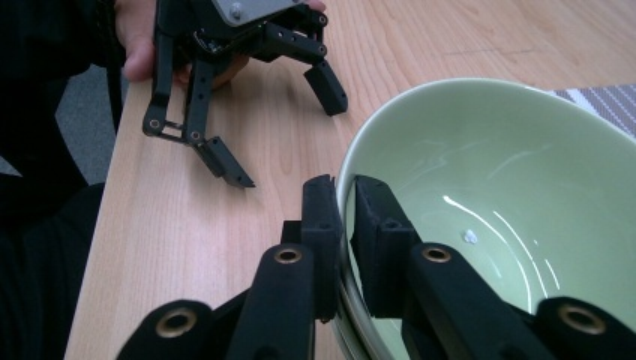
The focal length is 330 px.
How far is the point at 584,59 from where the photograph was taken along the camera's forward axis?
315 mm

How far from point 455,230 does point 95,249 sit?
21.4 centimetres

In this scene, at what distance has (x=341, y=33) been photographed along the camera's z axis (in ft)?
1.085

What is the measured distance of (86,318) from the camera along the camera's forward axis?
17.9cm

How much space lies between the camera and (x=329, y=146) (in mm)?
249

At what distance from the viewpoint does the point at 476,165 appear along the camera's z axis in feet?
0.538

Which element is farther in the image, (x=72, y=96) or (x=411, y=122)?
(x=72, y=96)

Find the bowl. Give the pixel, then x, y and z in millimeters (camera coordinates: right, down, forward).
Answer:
(486, 209), at (89, 15, 169)

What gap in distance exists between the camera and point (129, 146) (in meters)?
0.247

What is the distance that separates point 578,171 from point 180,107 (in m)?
0.265

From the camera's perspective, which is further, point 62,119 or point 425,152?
point 62,119

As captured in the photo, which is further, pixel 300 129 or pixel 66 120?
pixel 66 120

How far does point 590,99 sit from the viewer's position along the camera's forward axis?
11.13 inches

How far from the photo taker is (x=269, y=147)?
9.73 inches

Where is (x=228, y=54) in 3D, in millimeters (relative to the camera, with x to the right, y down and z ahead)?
(-56, -80, 206)

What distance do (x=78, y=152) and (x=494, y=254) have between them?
1251 mm

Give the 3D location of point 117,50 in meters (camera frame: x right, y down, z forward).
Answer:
(-0.155, -0.102, 0.252)

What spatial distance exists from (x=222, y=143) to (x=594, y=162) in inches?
7.16
